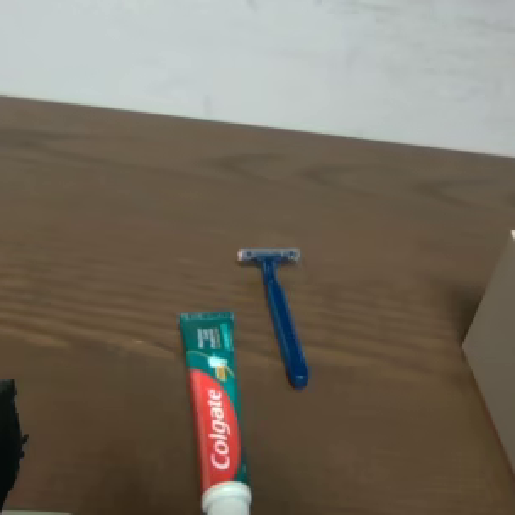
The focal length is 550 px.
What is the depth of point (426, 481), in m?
0.271
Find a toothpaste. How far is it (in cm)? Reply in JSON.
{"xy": [205, 327], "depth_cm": 32.6}
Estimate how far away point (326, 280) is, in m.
0.400
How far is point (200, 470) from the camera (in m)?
0.247
